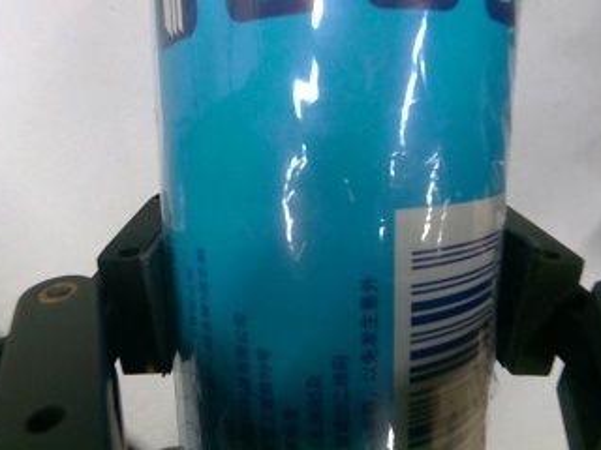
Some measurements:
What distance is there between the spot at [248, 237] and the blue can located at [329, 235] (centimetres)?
About 1.3 centimetres.

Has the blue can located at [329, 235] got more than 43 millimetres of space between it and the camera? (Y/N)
Y.

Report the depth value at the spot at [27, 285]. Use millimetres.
The camera is 213 millimetres from the spot at [27, 285].

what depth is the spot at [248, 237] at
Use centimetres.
It's 6.4 centimetres away.

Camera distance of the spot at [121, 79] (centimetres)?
Estimated at 21.2 centimetres.

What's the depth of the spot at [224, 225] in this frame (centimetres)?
I'd say 6.5 centimetres.

